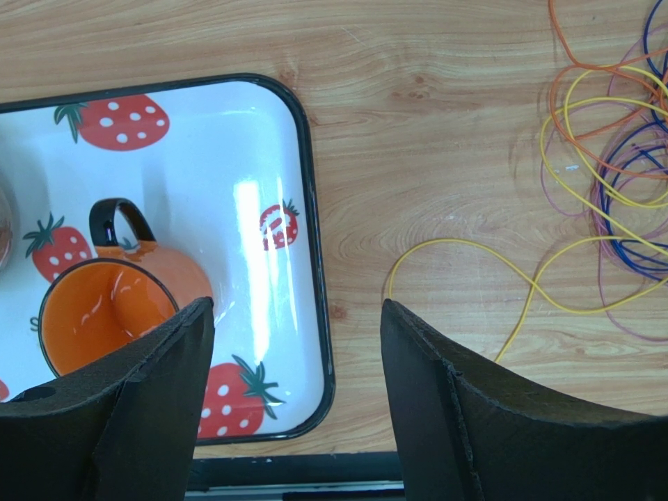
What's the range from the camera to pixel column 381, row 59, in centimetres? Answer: Pixel column 381, row 59 sits about 32.1 centimetres away.
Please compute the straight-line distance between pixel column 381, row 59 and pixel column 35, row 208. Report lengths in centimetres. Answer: I get 27.8 centimetres.
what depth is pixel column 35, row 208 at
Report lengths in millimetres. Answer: It's roughly 323 millimetres from the lens.
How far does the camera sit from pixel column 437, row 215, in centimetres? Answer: Roughly 33.6 centimetres.
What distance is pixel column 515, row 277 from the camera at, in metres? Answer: Approximately 0.344 metres.
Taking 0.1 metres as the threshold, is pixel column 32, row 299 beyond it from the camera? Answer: yes
